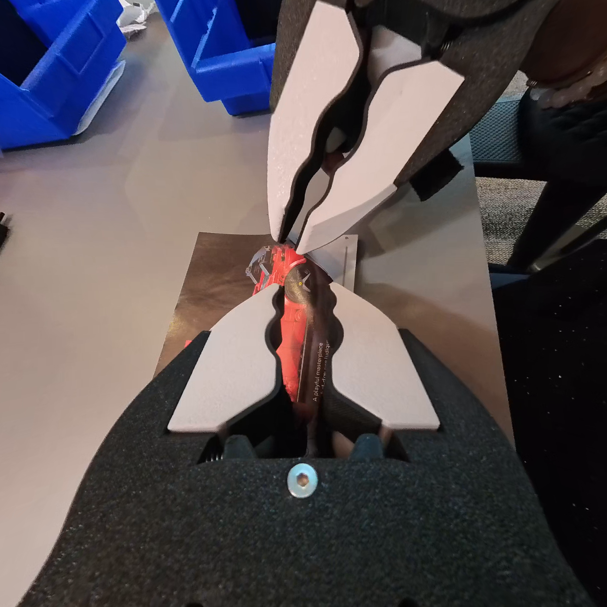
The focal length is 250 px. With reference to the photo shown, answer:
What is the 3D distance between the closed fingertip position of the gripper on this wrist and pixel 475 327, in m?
0.103

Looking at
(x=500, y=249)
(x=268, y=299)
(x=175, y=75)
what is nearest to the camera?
(x=268, y=299)

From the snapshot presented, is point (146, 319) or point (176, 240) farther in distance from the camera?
point (176, 240)

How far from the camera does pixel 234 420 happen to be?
0.065m

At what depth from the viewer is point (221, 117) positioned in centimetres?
26.8

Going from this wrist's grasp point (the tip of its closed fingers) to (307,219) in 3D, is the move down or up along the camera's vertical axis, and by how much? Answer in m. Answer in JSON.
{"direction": "up", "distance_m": 0.032}

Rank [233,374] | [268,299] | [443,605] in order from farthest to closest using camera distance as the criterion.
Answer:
[268,299] > [233,374] > [443,605]

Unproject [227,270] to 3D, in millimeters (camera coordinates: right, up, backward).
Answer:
(-58, 25, -194)

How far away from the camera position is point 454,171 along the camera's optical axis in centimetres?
12.5

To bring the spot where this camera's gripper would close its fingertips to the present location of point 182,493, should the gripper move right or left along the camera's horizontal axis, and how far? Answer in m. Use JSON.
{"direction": "left", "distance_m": 0.023}

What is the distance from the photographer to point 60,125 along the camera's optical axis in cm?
27.6

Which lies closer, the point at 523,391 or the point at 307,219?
the point at 307,219

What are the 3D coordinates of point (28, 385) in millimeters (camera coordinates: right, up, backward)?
(-205, -61, -190)

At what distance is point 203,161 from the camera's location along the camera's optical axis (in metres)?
0.248

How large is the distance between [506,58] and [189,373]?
0.149m

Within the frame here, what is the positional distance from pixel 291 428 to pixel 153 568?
0.105 m

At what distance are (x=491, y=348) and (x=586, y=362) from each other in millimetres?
80

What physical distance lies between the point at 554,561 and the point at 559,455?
159mm

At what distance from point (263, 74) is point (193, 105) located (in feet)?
0.406

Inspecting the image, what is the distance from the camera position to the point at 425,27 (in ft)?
0.314

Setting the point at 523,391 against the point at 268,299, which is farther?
the point at 523,391

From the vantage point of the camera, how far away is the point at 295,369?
0.154 m

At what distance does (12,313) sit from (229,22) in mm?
349

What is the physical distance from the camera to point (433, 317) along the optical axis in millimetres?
155

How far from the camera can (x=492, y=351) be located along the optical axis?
0.142 m

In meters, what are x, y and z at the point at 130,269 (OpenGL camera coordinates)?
(-0.146, 0.029, -0.214)

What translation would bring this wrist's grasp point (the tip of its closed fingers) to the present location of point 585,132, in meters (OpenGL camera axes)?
(0.223, 0.126, -0.057)
